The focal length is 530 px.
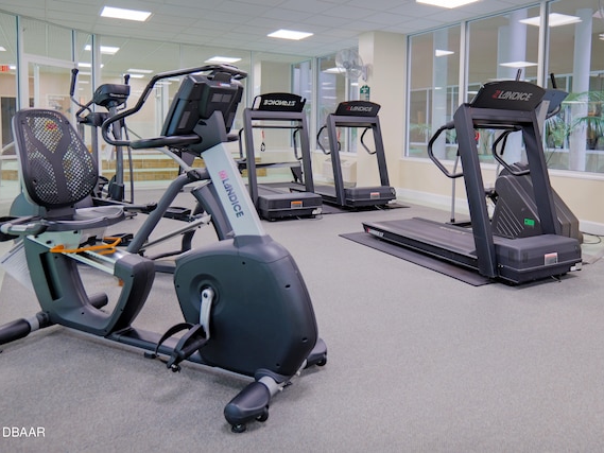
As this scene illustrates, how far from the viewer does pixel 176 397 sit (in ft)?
7.26

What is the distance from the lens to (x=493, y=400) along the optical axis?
2244mm

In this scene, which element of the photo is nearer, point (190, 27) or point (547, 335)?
point (547, 335)

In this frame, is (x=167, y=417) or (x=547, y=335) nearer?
(x=167, y=417)

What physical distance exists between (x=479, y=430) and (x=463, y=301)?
161 centimetres

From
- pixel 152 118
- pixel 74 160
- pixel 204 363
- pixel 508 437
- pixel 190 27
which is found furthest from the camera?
pixel 152 118

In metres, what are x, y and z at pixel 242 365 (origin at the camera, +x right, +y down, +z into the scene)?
(-0.25, 0.58, 2.23)

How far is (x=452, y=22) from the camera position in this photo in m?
8.32

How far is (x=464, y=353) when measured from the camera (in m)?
2.73

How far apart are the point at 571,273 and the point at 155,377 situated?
134 inches

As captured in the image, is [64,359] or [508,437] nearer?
[508,437]

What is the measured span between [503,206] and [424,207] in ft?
9.81

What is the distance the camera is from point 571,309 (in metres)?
3.43

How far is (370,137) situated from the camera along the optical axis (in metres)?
9.65

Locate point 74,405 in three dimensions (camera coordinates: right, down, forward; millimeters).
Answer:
(-909, 718, 2126)

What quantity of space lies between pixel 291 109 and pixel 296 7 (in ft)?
5.20

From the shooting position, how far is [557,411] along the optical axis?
2.17 meters

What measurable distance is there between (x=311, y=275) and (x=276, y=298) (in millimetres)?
2112

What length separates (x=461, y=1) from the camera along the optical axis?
7.05 m

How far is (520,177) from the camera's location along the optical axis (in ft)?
15.8

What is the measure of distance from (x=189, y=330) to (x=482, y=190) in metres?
2.59

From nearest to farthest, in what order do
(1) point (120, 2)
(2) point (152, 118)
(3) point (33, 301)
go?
(3) point (33, 301) → (1) point (120, 2) → (2) point (152, 118)

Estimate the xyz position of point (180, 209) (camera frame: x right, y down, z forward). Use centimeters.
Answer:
(-107, -15, 470)
